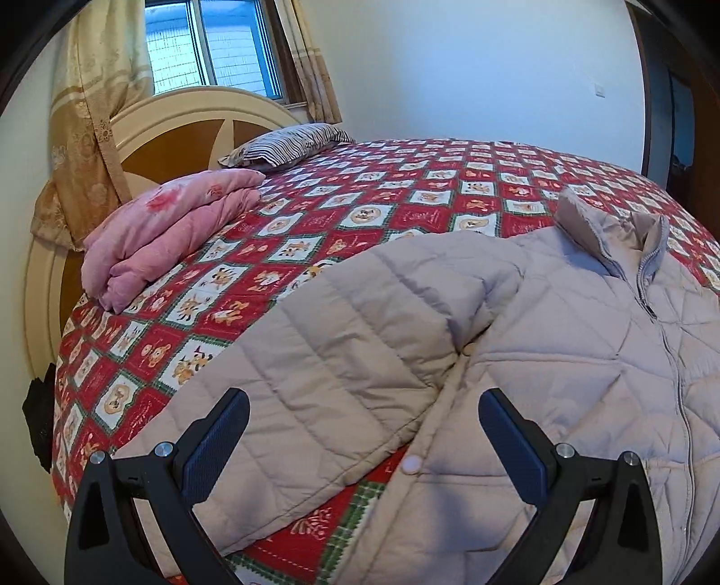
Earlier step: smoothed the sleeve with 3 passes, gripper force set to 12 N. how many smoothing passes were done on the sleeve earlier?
The sleeve was smoothed with 3 passes.
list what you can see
A quilted jacket, a bed with a red patterned cover, a folded pink blanket, a striped pillow, curtains, a window and two gripper fingers.
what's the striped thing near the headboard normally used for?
It's a pillow, used to rest your head on while sleeping.
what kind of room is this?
a bedroom
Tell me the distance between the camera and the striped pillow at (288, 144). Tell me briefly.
101.5 cm from the camera.
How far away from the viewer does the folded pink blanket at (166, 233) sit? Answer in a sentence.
It's about 51.3 cm away.
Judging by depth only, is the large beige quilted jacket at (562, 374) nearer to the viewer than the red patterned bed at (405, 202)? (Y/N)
Y
